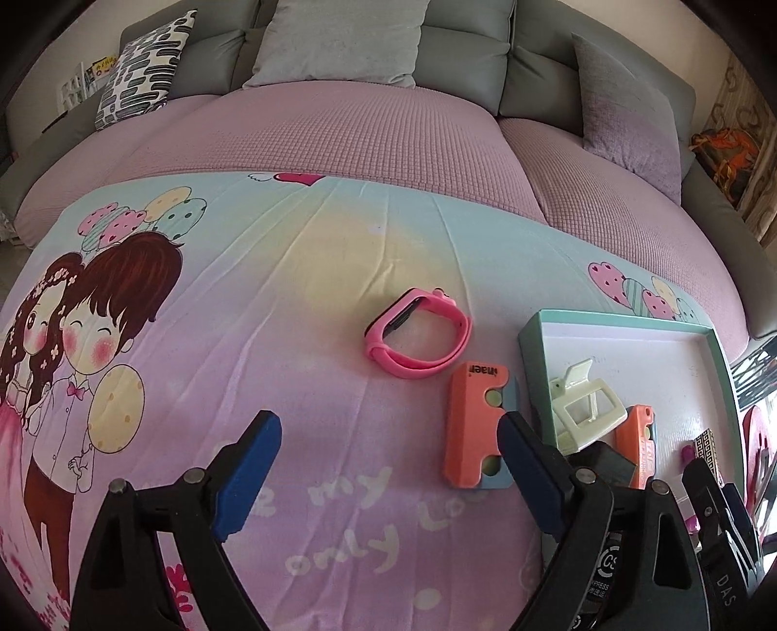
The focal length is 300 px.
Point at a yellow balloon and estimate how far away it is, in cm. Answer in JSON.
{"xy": [171, 198], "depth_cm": 23.4}
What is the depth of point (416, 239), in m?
0.226
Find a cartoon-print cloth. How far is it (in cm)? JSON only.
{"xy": [203, 301], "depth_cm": 17.9}
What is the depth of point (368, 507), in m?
0.135
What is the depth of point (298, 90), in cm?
42.6
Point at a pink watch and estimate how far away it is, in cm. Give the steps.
Position in the image: (397, 364)
Opposite edges: (390, 306), (446, 367)
Size in pixels = √((446 − 390)² + (367 − 306)²) = 83 px
Physical size ≈ 4.7 cm
Distance = focal length × physical size / size in pixels = 300 × 4.7 / 83 = 17.0 cm
